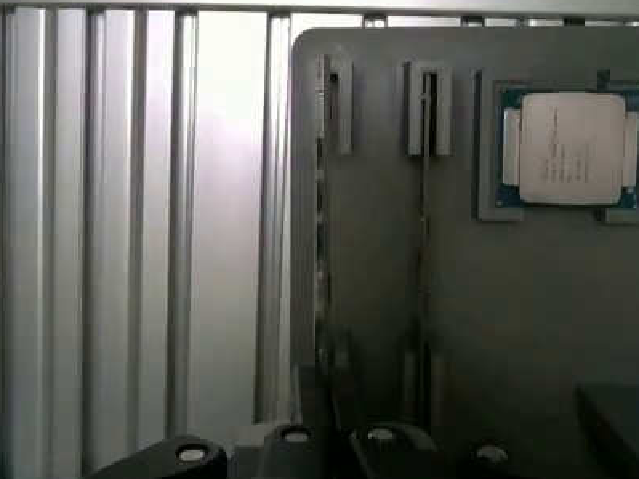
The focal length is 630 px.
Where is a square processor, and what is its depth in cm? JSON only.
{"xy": [570, 143], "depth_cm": 23.4}
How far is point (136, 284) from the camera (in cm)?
27.8
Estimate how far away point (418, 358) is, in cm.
24.6
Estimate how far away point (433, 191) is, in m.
0.25
